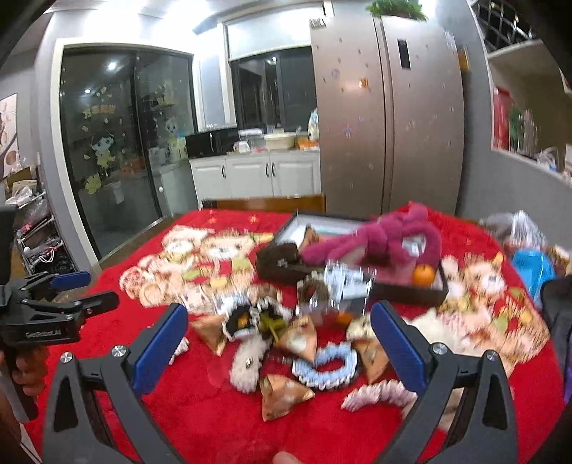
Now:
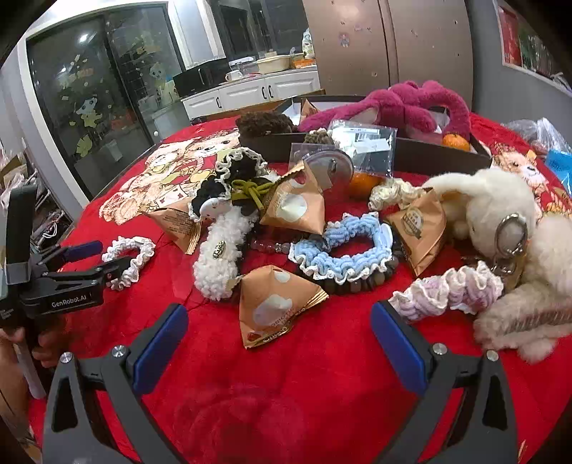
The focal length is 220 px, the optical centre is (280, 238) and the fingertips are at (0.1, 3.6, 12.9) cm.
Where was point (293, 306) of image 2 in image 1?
[294, 400]
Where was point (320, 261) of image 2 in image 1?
[311, 375]
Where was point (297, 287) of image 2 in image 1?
[297, 390]
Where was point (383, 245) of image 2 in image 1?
[350, 366]
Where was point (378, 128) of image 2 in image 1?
[362, 271]
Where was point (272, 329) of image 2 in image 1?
[281, 411]
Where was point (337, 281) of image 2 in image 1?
[319, 388]
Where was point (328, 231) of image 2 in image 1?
[317, 356]
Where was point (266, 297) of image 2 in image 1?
[282, 396]
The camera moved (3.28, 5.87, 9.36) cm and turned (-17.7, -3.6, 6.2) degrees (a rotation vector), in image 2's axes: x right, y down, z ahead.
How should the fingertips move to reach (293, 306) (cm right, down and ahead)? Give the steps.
In image 1: (294, 400)
Lens distortion: too large to triangulate
Depth ~ 11.6 cm
Right of the camera = (x - centre x) * depth / focal length = (293 - 280) * 11.6 / 220 = 0.7 cm
Down from the camera = (y - centre y) * depth / focal length = (306 - 238) * 11.6 / 220 = 3.6 cm
From the fingertips = (right, down, depth) - fingertips = (0.7, 3.6, 11.6) - (0.1, 3.6, 12.9) = (0.6, 0.0, -1.3) cm
Would closing now pinch that exact spot? yes
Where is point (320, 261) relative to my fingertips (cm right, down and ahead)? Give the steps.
In image 1: (311, 375)
Lens distortion: too large to triangulate
Depth ~ 13.0 cm
Right of the camera = (x - centre x) * depth / focal length = (320 - 280) * 13.0 / 220 = 2.4 cm
Down from the camera = (y - centre y) * depth / focal length = (261 - 238) * 13.0 / 220 = 1.4 cm
From the fingertips = (right, down, depth) - fingertips = (2.4, 1.4, 13.0) - (0.1, 3.6, 12.9) = (2.3, -2.2, 0.1) cm
Would closing now pinch that exact spot? no
